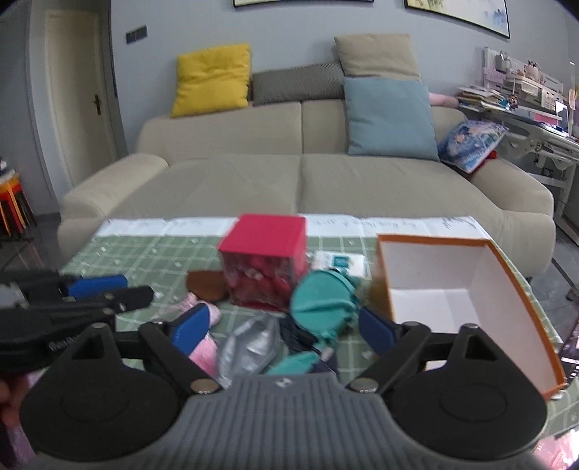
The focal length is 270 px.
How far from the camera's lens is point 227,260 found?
40.2 centimetres

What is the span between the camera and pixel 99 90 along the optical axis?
6.899 ft

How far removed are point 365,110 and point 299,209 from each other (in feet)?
2.20

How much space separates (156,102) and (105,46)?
5.862ft

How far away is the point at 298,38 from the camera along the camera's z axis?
1152mm

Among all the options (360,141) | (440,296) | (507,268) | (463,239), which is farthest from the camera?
(360,141)

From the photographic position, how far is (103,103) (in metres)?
2.21

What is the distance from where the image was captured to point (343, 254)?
0.52 meters

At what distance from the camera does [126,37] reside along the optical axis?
1131 mm

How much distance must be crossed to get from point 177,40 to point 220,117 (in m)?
0.64

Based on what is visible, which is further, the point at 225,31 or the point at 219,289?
the point at 225,31

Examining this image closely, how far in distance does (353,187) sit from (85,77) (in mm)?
2955

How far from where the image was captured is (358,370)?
0.33 metres

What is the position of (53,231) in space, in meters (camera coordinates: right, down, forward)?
(-2.034, -0.106, 1.739)

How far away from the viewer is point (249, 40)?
3.853 feet

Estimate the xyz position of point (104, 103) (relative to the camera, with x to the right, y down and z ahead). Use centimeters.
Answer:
(-201.0, -155.8, 221.6)

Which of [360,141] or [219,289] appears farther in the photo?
[360,141]

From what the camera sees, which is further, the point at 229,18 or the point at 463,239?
the point at 229,18

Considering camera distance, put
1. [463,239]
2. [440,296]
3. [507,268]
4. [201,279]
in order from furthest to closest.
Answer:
1. [201,279]
2. [440,296]
3. [463,239]
4. [507,268]

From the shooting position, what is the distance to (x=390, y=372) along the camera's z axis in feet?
0.20

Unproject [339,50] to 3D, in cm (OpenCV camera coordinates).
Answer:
(28.3, -101.0, 113.1)

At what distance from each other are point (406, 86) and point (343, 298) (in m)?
1.18

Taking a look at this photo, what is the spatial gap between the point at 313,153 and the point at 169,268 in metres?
0.95
